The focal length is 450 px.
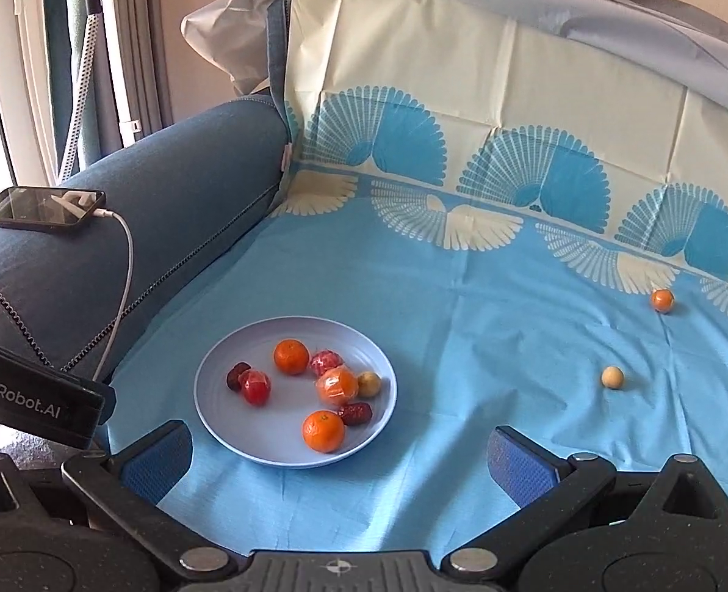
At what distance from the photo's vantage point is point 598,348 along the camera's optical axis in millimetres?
531

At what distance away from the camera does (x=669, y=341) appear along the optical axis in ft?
1.776

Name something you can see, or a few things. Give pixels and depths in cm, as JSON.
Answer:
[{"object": "plate", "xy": [222, 423], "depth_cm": 40.6}]

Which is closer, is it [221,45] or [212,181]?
[212,181]

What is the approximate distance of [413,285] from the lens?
2.032ft

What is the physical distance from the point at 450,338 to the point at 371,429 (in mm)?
173

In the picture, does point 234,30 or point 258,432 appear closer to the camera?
point 258,432

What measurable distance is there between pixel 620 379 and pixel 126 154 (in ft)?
2.303

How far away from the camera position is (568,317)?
575 mm

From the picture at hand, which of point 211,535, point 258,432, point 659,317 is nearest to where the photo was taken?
point 211,535

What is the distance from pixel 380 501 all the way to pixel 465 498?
0.076 meters

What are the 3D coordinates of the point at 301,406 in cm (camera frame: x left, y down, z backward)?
(6.1, 10.8, -43.7)

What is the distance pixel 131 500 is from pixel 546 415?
0.454 m

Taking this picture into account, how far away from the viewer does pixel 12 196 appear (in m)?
0.422

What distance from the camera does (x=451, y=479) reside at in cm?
37.8

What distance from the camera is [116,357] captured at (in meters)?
0.443

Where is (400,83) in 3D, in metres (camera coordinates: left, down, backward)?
(-0.066, -0.368, -0.731)

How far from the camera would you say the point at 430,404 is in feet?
1.481
